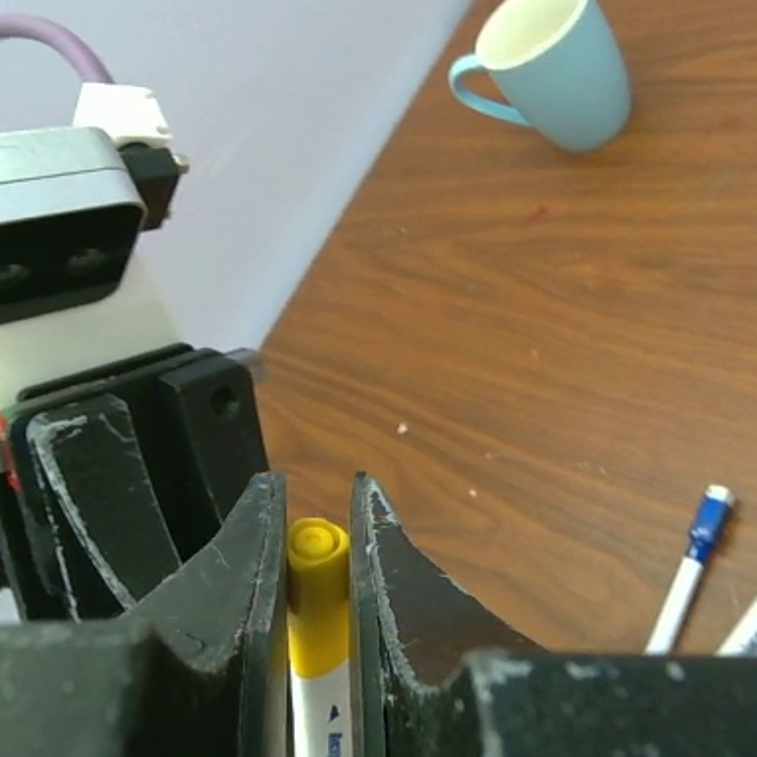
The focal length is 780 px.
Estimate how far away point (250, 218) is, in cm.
74.6
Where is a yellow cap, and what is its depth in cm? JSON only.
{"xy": [317, 540], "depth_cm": 11.9}
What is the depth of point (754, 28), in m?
0.531
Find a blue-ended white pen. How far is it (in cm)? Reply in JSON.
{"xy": [712, 518], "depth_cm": 38.1}
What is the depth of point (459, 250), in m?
0.622
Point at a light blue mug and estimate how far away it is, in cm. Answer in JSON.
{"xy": [550, 50], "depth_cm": 50.3}
